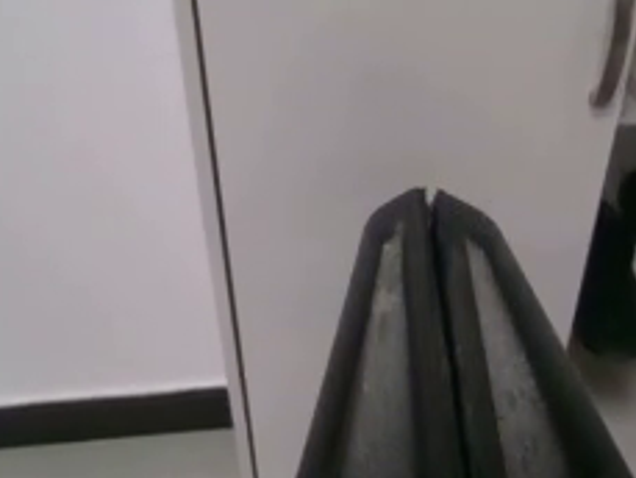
nearer of the spot at x=287, y=129 and the spot at x=118, y=154 = spot at x=287, y=129
dist the spot at x=118, y=154 to the spot at x=370, y=104 (meters) = 0.403
depth of the spot at x=604, y=1 (meters) = 0.494
the spot at x=329, y=132 camera range (meters) = 0.524
camera depth of the spot at x=354, y=115 (meters) = 0.518
the spot at x=370, y=104 distance to camera (meters) = 0.515
the spot at x=293, y=165 distance from lens (meters) = 0.535
d(the spot at x=604, y=1, the spot at x=287, y=129) (meters) = 0.189
